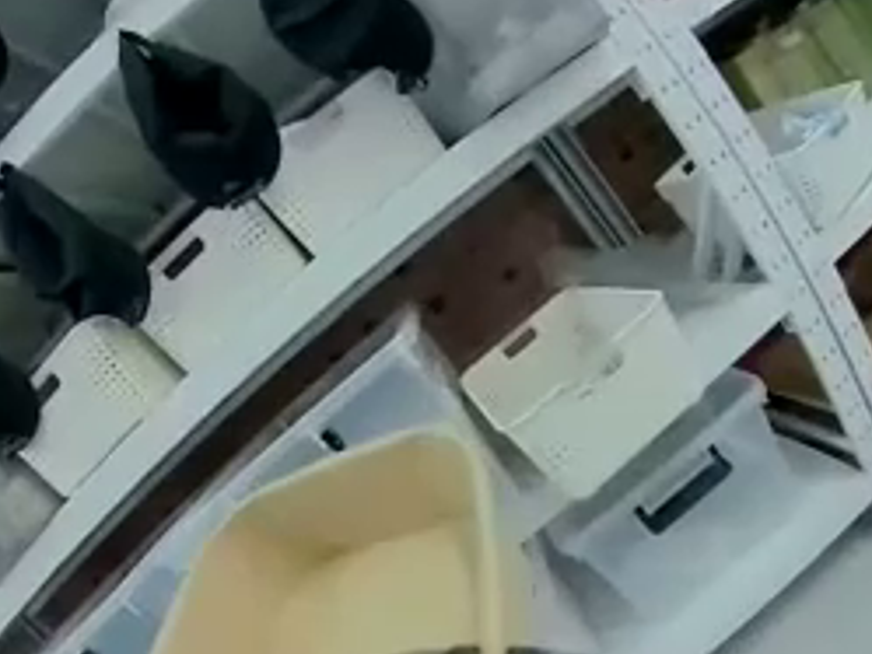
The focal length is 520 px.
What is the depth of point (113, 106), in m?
0.579
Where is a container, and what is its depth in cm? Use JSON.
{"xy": [597, 372], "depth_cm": 58.6}
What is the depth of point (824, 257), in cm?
73.2
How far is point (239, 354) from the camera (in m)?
0.630
